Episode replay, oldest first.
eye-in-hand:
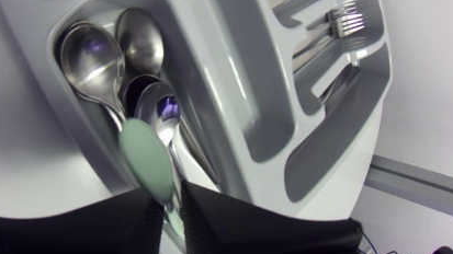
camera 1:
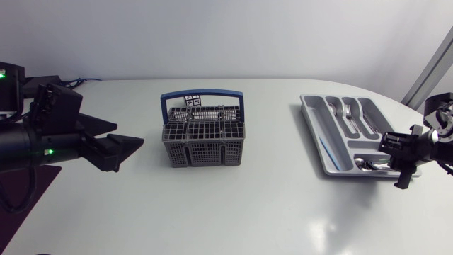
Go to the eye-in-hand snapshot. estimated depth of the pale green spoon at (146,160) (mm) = 80
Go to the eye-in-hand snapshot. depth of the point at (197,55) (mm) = 114
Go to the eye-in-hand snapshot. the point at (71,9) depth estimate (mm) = 77
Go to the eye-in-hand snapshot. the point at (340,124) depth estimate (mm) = 253
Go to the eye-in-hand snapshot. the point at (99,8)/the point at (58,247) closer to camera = point at (58,247)
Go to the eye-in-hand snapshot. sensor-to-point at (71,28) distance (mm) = 87
